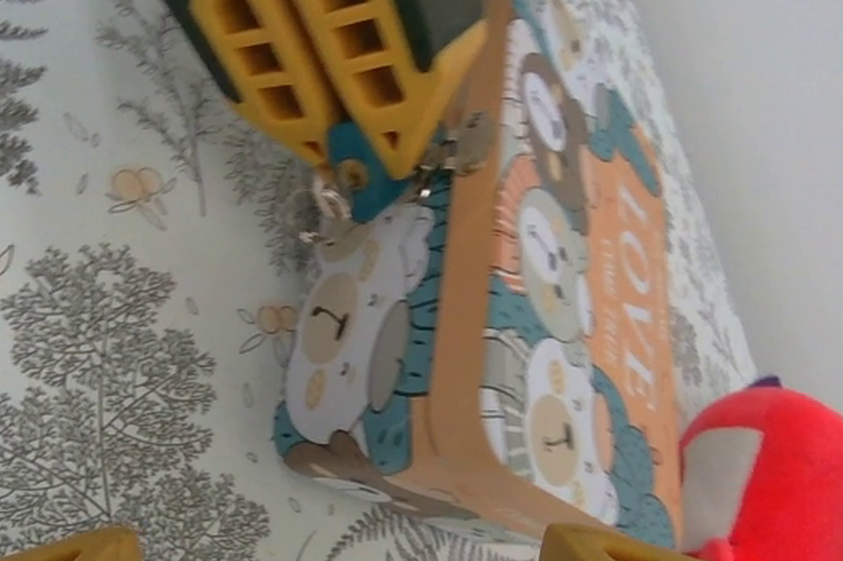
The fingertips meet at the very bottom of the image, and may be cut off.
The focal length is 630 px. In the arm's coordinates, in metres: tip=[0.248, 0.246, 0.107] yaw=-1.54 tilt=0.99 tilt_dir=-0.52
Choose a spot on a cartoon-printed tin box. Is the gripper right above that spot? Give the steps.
Cartoon-printed tin box: at (479, 377)
Where the gripper would land: (110, 554)
Gap right in the picture: about 0.055 m
Gap up in the picture: about 0.040 m
Picture right, in the arm's axes = (cos(yaw), sin(yaw)) = (cos(-1.54), sin(-1.54)) = (0.031, -1.000)
Picture up, in the arm's axes = (-sin(yaw), cos(yaw)) = (1.000, 0.031)
Move = gap right * picture right + gap up * picture up = 0.055 * (0.031, -1.000) + 0.040 * (1.000, 0.031) = (0.042, -0.054) m
New position = tip + move = (0.248, 0.246) + (0.042, -0.054) = (0.290, 0.192) m
Length of the move = sqrt(0.042^2 + (-0.054)^2) = 0.068 m
Lined up (within 0.02 m)? 0.068 >= 0.02, so no
